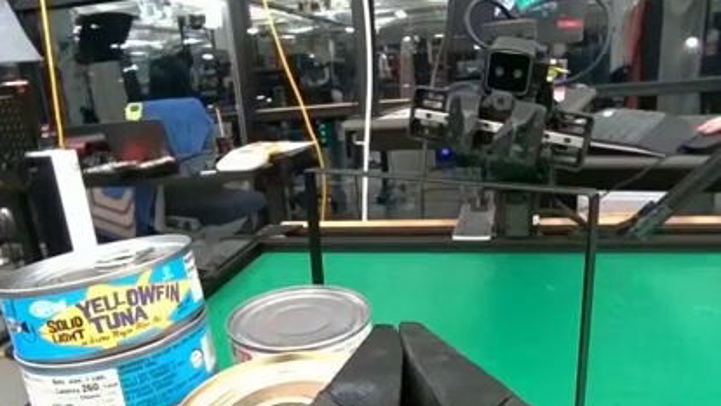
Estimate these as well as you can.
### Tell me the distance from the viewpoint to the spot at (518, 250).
Depth: 0.729 meters.

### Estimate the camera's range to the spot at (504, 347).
0.489 meters, roughly.

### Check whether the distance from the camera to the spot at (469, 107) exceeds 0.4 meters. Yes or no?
yes

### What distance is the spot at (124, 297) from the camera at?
0.235 meters or so.

